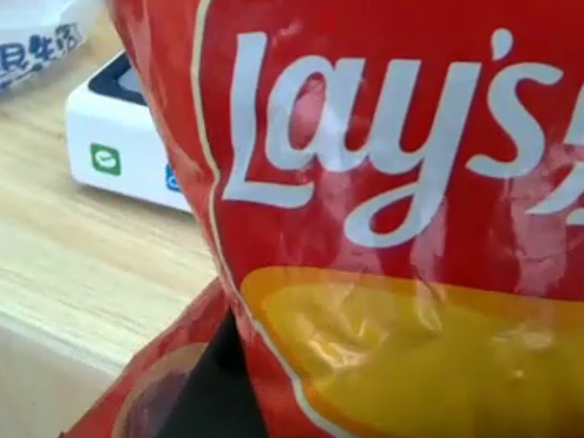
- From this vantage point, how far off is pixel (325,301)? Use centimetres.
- Estimated at 6.1 centimetres.
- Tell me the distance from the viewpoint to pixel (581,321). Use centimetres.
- It's roughly 5.7 centimetres from the lens.
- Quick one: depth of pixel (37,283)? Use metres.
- Roughly 0.292 metres.
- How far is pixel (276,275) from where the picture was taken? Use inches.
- 2.4 inches, roughly.
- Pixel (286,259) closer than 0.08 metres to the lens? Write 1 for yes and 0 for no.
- 1
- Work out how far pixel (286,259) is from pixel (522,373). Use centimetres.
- Around 3.0 centimetres, point to point.
